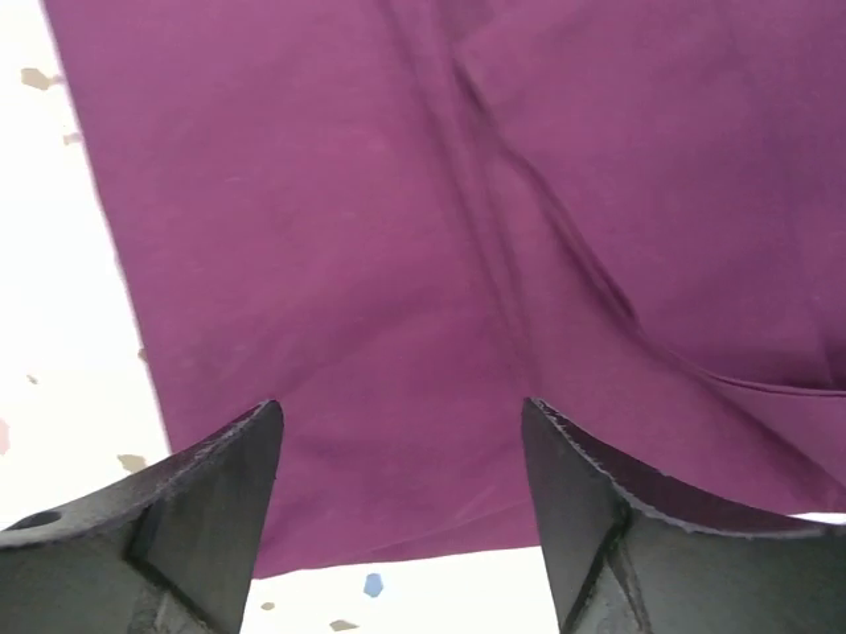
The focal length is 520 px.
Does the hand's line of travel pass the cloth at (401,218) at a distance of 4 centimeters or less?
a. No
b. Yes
b

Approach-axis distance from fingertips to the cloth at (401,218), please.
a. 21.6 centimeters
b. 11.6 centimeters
b

